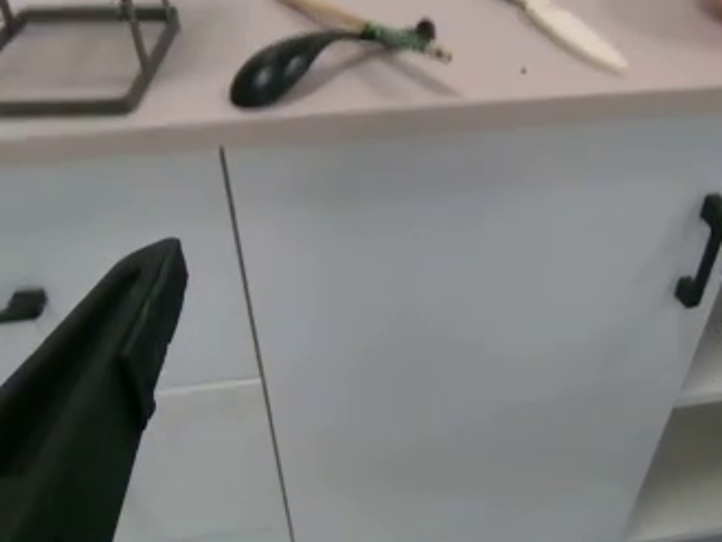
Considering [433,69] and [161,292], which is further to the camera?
[433,69]

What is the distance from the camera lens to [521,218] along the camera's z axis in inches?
20.05

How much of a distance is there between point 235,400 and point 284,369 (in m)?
0.051

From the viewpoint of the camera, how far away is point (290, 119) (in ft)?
1.403

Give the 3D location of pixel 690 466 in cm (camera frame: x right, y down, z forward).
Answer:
(45.0, 26.7, 93.8)

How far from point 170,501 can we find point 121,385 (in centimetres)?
61.2

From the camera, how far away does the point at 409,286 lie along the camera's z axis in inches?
21.15

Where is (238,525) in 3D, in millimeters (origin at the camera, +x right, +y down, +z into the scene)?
(-120, 251, 706)

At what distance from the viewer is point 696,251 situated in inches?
21.81

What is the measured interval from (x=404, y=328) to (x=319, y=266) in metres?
0.094

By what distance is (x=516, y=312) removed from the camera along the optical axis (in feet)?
1.867

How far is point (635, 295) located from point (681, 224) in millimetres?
71

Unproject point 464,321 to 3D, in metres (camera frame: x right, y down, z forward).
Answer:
(0.083, 0.040, 0.569)

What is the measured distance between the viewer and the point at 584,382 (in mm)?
639

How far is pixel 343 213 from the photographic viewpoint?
0.487 metres

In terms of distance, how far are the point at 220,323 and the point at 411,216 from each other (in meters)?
0.163

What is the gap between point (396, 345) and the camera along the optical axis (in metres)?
0.575

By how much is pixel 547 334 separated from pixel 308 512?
0.304 meters

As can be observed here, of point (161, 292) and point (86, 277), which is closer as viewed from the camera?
point (161, 292)

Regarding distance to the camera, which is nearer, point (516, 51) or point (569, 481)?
point (516, 51)

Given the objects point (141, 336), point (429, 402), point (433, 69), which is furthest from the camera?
point (429, 402)

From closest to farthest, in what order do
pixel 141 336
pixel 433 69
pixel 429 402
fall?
pixel 141 336 < pixel 433 69 < pixel 429 402

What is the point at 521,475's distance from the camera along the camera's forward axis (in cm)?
71.9
